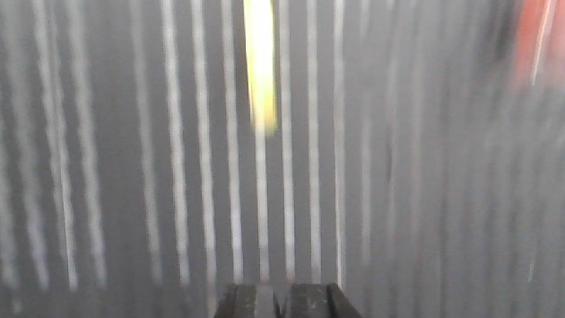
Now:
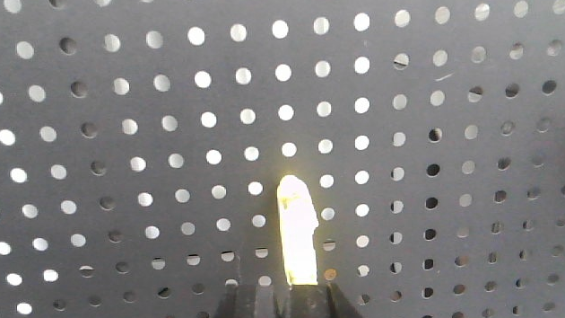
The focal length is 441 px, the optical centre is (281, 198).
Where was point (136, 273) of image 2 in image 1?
[123, 97]
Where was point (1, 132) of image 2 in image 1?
out of view
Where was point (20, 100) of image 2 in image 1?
out of view
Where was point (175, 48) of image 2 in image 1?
out of view
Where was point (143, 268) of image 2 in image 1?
[129, 92]
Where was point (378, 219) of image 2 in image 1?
[323, 70]
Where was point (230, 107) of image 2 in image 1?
out of view
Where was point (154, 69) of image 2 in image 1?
out of view
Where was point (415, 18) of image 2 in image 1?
out of view
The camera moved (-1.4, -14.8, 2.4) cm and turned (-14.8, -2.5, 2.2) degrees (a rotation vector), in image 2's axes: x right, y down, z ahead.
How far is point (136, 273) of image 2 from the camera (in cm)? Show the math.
In image 1: (123, 97)
Lens distortion: small
Without the rotation = (123, 97) rotated by (14.8, 2.5, -2.2) degrees = (124, -24)
Shift in y = -24 - 273 = -297 px
Pixels from centre = -24 - 198 = -222 px
Depth = (focal length · move down - pixels from centre · move ahead) / shift = (441 · (-14.8) - (-222) · 2.4) / (-297) = (-6526.8 - (-532.8)) / (-297) = -5994 / (-297) = 20.2 cm
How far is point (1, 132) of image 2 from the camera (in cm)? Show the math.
In image 1: out of view, so can't triangulate
Depth by eye ≈ 17.6 cm
